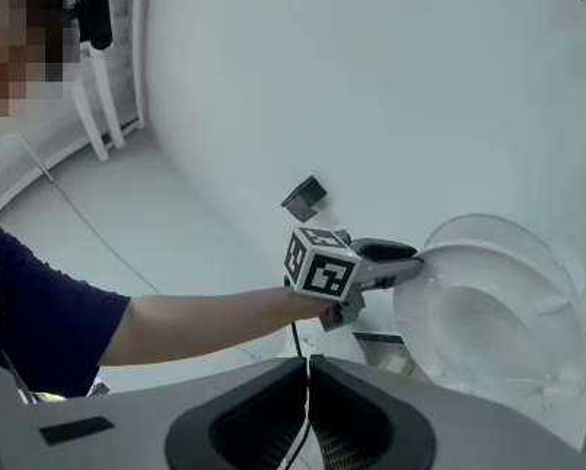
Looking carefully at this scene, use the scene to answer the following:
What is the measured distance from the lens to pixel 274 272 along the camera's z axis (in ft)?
5.703

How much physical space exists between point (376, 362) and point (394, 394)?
4.629 ft

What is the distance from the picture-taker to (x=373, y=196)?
0.738m

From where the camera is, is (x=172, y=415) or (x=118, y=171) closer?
(x=172, y=415)

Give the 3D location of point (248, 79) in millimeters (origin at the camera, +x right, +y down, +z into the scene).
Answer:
(-179, -604, 764)

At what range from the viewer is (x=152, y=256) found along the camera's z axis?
1.526m

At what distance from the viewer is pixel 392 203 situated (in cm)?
70.3

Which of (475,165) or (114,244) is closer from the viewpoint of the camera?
(475,165)

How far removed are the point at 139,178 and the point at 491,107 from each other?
214.4cm

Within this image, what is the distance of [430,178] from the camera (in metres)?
0.563

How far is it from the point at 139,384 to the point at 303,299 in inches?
67.07

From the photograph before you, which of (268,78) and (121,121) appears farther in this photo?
(121,121)

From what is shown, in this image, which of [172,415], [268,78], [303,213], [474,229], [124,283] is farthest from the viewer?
[124,283]

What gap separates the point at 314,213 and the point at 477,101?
64.9 centimetres

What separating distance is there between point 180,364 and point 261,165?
1470mm

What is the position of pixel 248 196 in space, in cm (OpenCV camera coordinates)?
(-26.3, -22.9, 128.8)

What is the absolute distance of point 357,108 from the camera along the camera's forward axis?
587mm

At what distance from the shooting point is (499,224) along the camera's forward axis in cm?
26.7

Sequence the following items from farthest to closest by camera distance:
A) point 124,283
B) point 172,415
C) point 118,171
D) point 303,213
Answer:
point 118,171 → point 124,283 → point 303,213 → point 172,415

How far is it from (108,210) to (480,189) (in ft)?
7.156

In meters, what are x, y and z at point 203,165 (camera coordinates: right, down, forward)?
(-0.608, -0.471, 1.424)

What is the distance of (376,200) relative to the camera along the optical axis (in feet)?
2.430

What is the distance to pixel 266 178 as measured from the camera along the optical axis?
107.8cm
